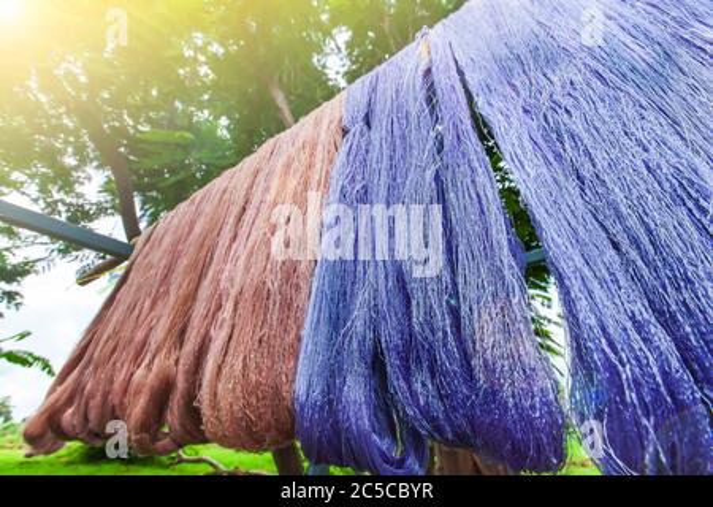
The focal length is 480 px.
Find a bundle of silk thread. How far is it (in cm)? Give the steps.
Position in the image: (411, 314)
Edges: (407, 48), (423, 469)
Size in pixels = √((423 - 407)² + (469 - 48)²) = 421 px
Real size ≈ 60.0 cm
Depth = focal length · real size / size in pixels = 480 · 60.0 / 421 = 68.4 cm
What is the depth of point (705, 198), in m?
0.579
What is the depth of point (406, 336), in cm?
68.5
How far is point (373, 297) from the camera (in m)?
0.734
